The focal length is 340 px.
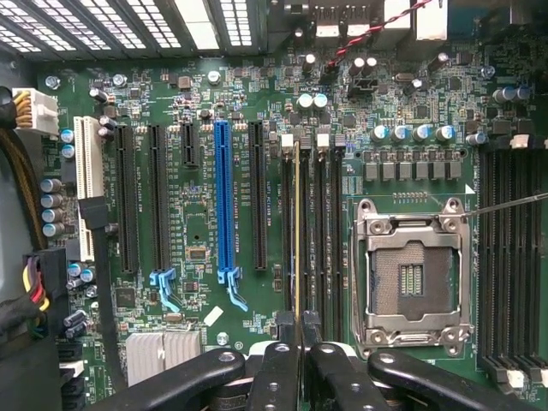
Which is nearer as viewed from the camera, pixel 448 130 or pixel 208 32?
pixel 208 32

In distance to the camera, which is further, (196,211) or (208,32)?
(196,211)

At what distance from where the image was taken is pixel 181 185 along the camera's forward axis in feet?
0.701

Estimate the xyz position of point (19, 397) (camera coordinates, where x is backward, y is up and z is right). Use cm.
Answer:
(-16.5, -9.3, -12.6)

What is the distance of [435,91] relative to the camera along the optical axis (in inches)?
8.32

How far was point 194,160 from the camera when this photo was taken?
0.205m

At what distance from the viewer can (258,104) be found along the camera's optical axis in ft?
0.693

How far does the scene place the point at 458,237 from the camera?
0.211 m

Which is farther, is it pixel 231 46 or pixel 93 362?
pixel 93 362

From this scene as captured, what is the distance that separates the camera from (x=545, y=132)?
0.213 m

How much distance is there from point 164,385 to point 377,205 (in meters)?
0.165

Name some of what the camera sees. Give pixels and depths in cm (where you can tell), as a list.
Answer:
- open CPU socket [413,277]: 21.5 cm
- ram [297,230]

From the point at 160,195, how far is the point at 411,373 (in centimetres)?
16.8

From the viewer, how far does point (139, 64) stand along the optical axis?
8.26 inches

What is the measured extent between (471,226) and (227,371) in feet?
0.619

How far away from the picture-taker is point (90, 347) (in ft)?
0.717

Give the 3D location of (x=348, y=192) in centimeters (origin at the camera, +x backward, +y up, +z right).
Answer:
(-21.4, 1.1, 4.8)

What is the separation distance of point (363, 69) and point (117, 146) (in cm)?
15.6
